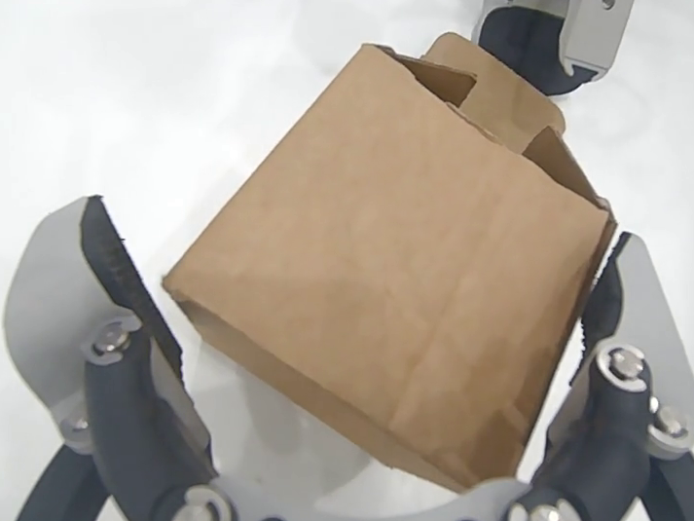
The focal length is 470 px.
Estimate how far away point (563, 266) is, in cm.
11.2
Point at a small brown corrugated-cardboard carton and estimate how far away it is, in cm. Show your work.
Pixel: (403, 269)
Opposite edges: (275, 149), (563, 345)
Apparent span = √((563 − 275)² + (345 − 149)²) = 348 px
Actual span ≈ 8.0 cm
Distance = focal length × actual span ÷ apparent span = 470 × 8.0 ÷ 348 = 10.8 cm
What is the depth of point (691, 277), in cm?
22.6
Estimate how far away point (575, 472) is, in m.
0.068
